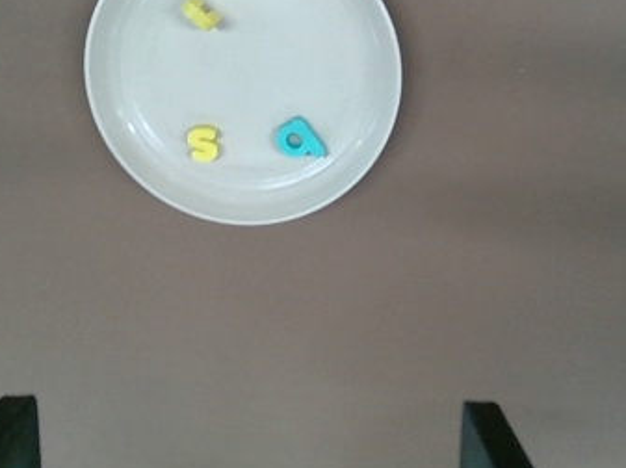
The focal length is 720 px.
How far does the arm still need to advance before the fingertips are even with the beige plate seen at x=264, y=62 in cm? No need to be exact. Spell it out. thirty-one centimetres
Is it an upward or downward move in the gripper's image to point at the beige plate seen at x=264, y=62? up
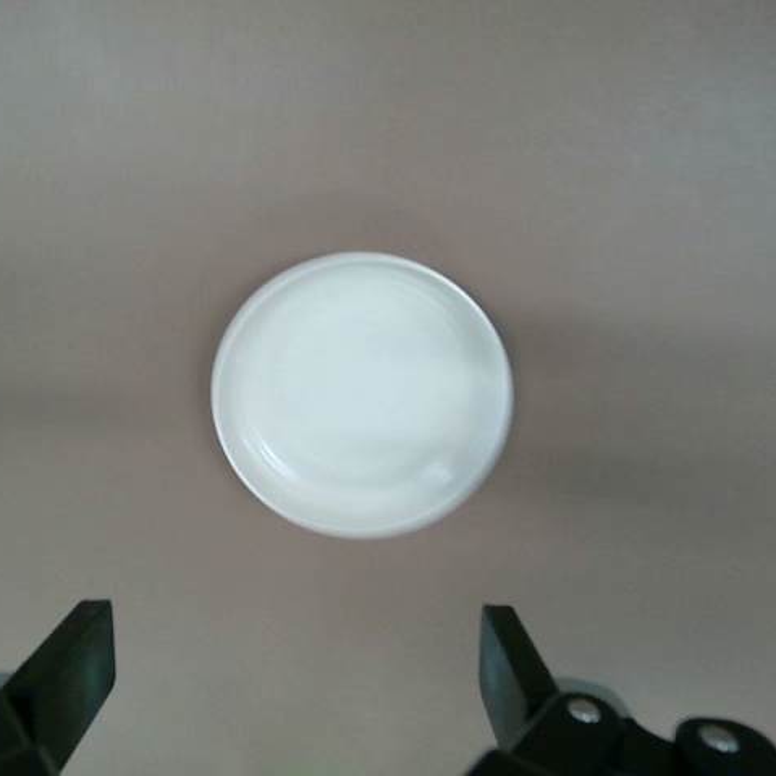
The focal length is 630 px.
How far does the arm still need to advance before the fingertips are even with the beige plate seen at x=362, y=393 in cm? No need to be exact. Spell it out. twenty-eight centimetres
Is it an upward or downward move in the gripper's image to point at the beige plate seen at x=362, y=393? up
